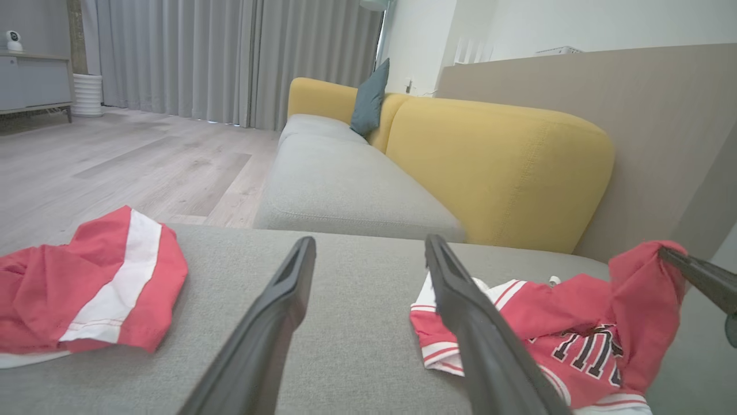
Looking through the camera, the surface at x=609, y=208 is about 30.0 inches away.
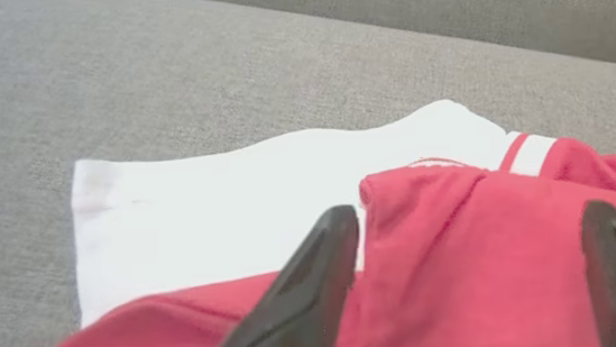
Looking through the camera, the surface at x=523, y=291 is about 4.0 inches away.
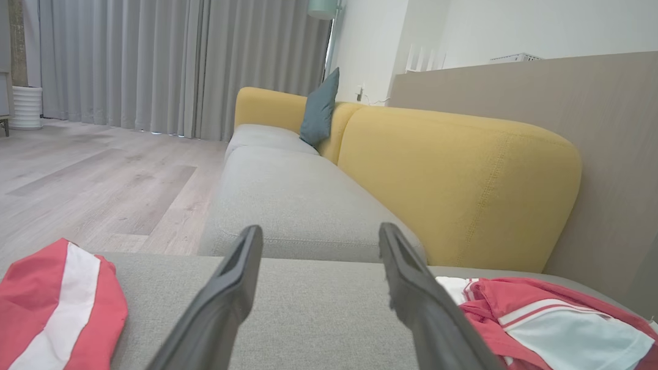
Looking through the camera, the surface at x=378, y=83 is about 84.2 inches away.
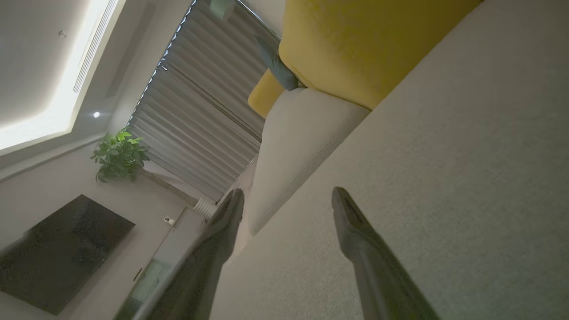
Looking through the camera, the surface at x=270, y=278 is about 13.2 inches away.
